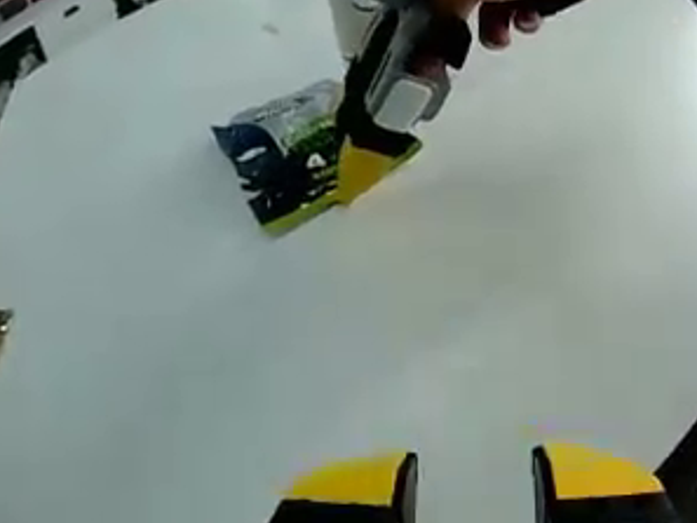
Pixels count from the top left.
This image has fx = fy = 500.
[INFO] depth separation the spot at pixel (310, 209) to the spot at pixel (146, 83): 0.234 m
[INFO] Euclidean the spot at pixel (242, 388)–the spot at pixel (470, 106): 0.249 m
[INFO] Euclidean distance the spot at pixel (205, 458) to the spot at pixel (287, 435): 0.042 m
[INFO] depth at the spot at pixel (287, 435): 0.208 m
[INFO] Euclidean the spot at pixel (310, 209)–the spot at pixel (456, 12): 0.142 m
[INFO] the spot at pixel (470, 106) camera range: 0.342 m
